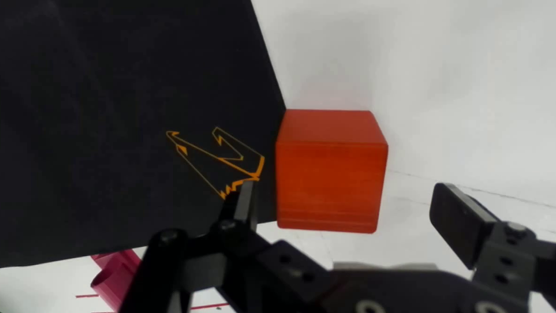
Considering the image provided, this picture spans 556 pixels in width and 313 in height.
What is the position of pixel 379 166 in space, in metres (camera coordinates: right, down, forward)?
(0.046, 0.005, 0.154)

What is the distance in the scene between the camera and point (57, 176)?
25.9 centimetres

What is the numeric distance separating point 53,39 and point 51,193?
0.398 feet

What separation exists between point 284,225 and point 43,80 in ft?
0.60

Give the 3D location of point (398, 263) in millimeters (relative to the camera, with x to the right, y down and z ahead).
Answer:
(89, 79, 252)

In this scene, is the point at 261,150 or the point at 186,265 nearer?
the point at 186,265

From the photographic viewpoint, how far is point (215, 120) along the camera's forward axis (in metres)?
0.22

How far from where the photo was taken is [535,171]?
7.99 inches

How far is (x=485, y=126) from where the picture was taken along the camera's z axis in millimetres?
195

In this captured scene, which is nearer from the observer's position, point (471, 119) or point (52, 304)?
point (471, 119)

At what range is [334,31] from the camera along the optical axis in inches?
7.28

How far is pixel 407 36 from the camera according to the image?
180 mm

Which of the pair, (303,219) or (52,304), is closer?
(303,219)

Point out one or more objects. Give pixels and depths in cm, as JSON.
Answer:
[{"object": "black mat", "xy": [126, 102], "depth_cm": 22.1}, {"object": "white table", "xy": [476, 79], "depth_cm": 18.4}, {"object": "red cube", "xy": [331, 186], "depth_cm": 16.2}]

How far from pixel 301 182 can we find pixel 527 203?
155 millimetres

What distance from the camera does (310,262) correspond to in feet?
0.30

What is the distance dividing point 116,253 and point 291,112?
0.641ft

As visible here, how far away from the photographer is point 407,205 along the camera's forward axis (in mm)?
228
